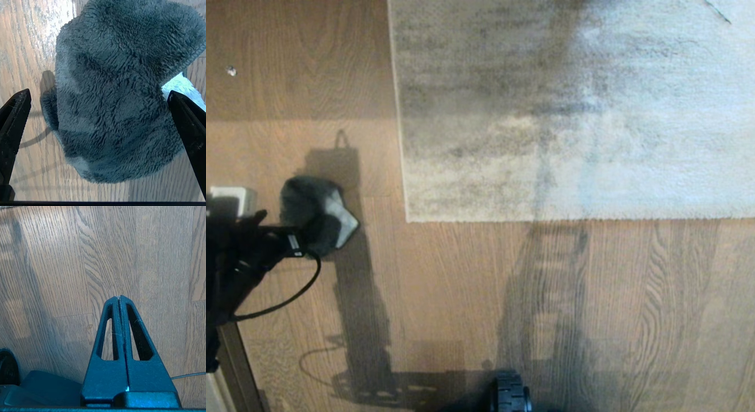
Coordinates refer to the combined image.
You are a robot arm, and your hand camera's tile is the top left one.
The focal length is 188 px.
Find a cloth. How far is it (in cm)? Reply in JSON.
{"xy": [118, 94], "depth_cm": 12.3}
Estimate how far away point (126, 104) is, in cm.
12.5
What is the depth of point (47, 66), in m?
0.162
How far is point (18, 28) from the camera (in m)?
0.151
